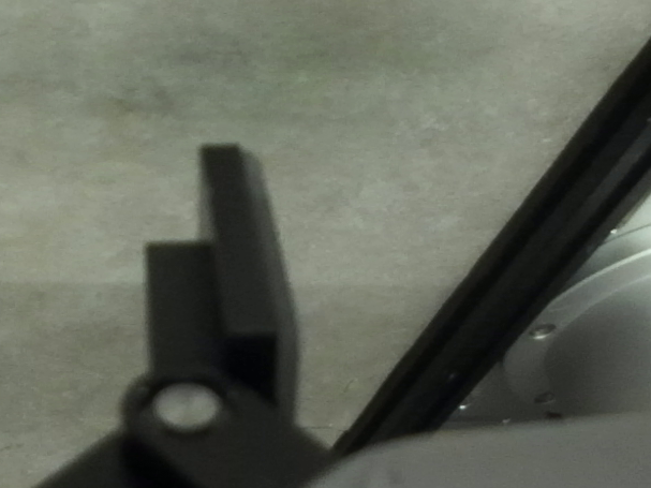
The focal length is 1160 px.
1. Distance of point (186, 139) from the lens?
31.7 centimeters
2. the depth at point (48, 90)?
29.0 centimeters
3. What's the distance to point (580, 122) from the camera position?
34.8 centimeters
4. Is point (499, 392) less than 70 centimeters from the camera?
Yes
5. From where this photo was taken, how far away is point (68, 301)?
37.1 centimeters
6. How far back from the lens is point (439, 485)?
8.1 centimeters
